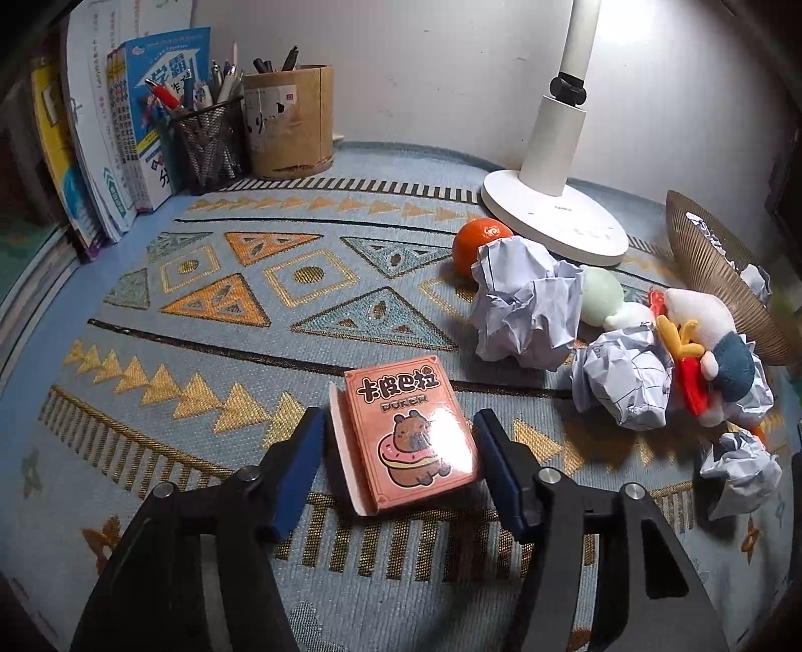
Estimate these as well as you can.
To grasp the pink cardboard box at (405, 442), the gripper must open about 5 centimeters.
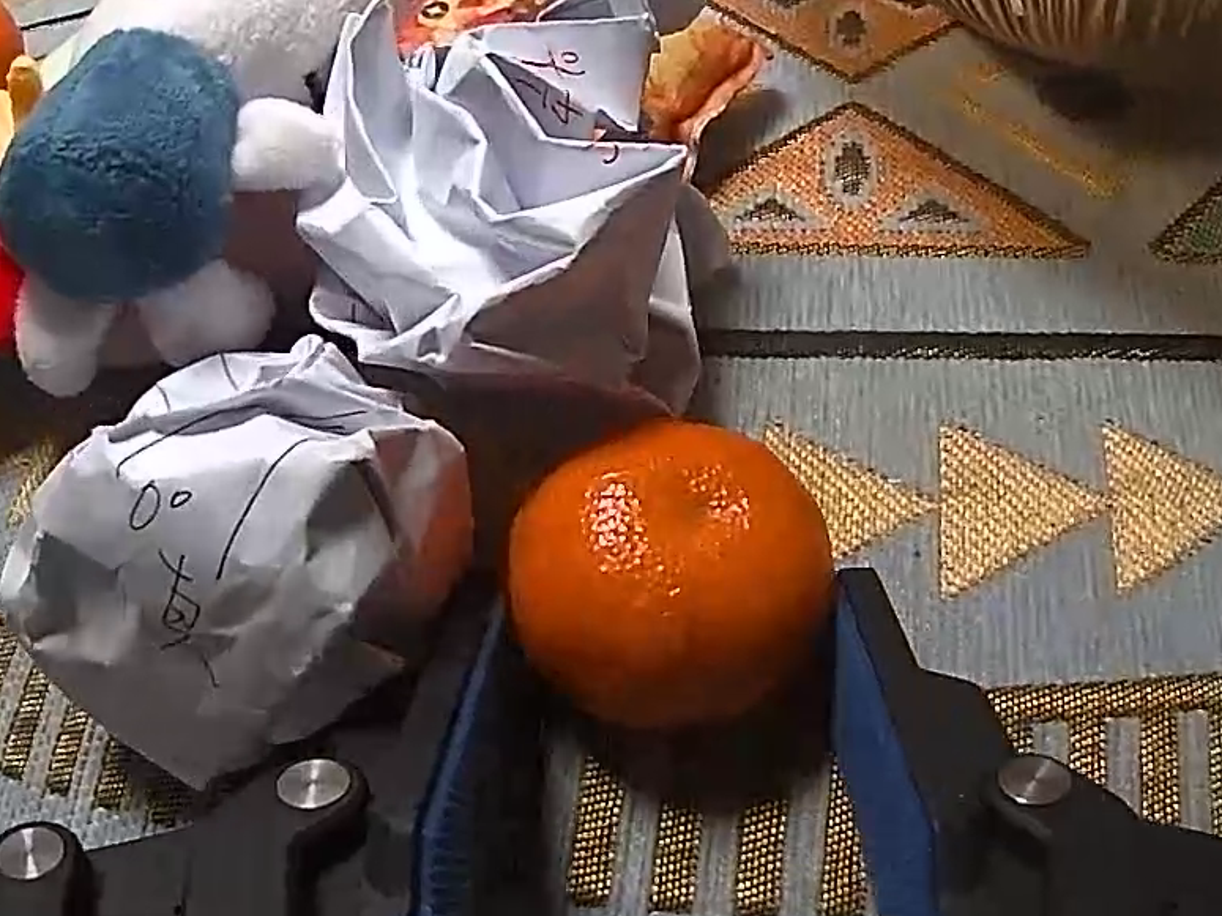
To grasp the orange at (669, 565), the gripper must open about 4 centimeters.
